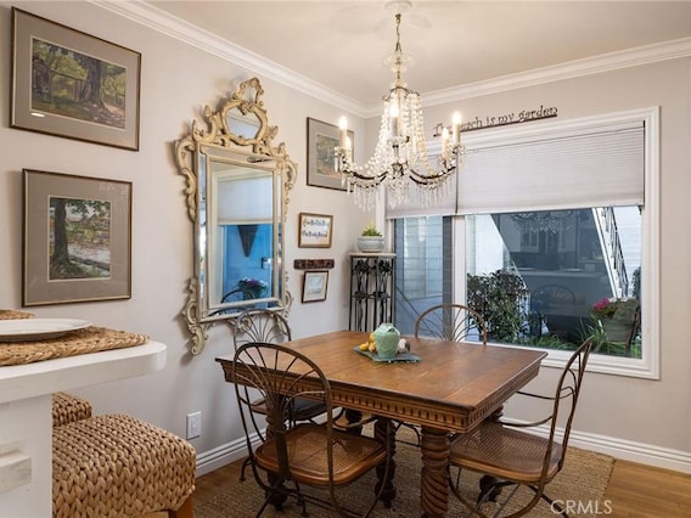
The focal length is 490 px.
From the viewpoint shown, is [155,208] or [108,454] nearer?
[108,454]

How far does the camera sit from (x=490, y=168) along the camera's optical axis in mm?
3678

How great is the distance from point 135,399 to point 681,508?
9.23ft

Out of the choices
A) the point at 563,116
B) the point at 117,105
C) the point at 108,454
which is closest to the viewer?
the point at 108,454

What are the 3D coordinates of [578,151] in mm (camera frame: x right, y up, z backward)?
(1565, 724, -3357)

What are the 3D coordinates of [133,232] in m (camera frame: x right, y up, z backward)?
(-1.08, 0.13, -2.46)

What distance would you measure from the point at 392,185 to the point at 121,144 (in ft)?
4.49

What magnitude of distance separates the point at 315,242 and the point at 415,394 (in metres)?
2.03

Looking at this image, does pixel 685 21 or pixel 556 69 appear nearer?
pixel 685 21

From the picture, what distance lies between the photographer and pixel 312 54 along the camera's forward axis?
3.08 m

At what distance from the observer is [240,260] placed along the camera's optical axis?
3051mm

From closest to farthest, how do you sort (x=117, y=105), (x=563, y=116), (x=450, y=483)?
(x=450, y=483), (x=117, y=105), (x=563, y=116)

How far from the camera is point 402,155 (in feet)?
7.95

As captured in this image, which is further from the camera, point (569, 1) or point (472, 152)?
point (472, 152)

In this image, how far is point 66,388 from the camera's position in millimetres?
734

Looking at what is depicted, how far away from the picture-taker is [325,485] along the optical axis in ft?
6.17

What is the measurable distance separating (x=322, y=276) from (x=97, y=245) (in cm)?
179

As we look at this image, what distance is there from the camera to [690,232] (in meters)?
2.97

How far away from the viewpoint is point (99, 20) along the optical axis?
2.32m

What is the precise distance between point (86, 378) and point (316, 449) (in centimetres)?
151

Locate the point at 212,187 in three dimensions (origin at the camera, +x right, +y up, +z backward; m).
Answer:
(-0.77, 0.41, -2.84)

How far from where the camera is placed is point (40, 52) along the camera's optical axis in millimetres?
2074

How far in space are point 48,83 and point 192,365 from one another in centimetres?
159
